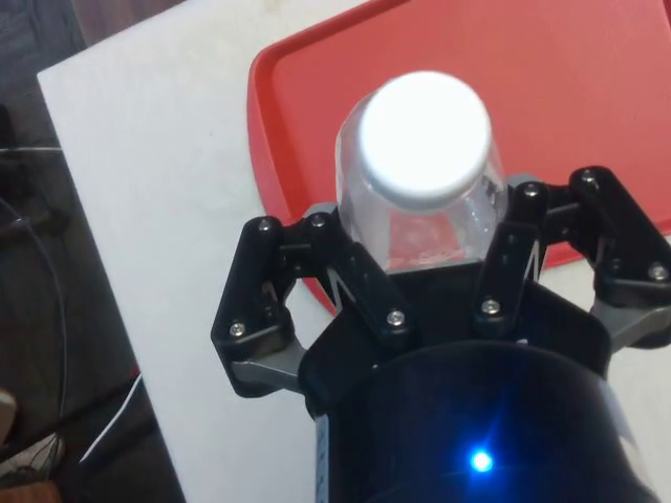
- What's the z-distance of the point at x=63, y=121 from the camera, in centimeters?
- 65.8 cm
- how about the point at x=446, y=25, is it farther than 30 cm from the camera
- Yes
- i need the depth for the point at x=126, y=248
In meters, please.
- 0.660 m
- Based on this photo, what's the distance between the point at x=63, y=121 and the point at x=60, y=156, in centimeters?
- 101.8 cm
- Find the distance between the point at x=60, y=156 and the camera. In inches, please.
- 62.4 in
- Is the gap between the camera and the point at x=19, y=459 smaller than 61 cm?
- No
